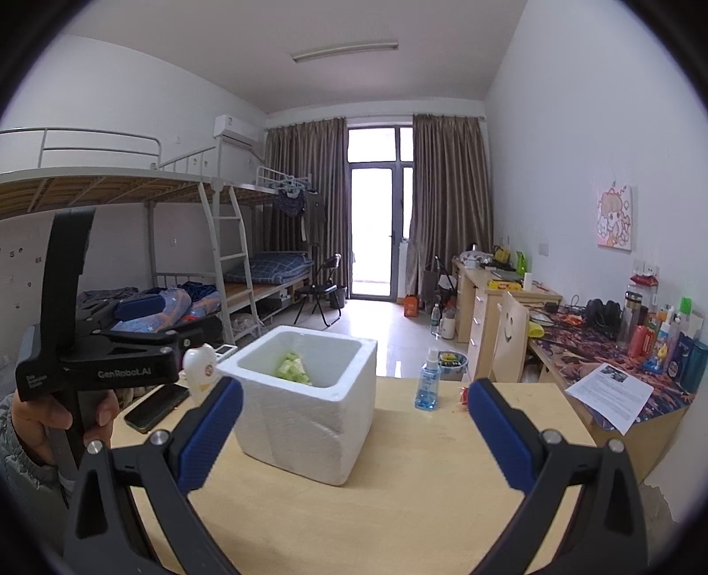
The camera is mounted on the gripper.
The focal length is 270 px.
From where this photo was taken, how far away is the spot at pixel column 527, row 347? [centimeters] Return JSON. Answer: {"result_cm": 82.1}
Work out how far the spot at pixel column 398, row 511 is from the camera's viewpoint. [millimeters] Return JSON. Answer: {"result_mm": 269}
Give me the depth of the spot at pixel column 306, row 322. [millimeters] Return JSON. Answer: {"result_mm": 3110}
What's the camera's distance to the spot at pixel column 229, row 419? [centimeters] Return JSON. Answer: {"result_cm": 9.5}
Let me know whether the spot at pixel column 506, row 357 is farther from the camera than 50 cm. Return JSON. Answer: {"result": true}
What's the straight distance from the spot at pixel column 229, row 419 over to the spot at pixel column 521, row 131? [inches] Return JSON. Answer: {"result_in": 115.1}
